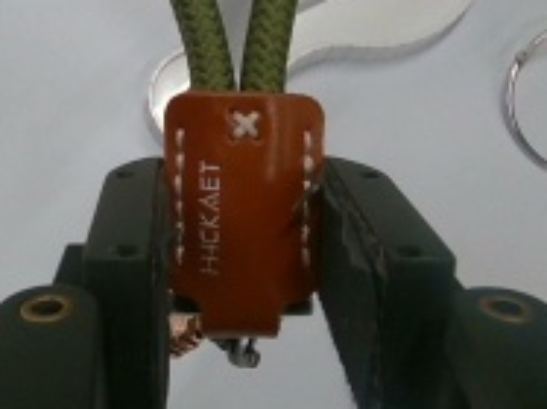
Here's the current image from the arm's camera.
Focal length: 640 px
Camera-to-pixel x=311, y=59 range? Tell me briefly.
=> It's 13 inches away.
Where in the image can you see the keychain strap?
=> x=247, y=200
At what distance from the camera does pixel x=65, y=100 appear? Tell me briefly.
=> Around 12 inches.
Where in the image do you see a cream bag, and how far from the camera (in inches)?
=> I'd need a view that shows the cream bag, and this one doesn't.
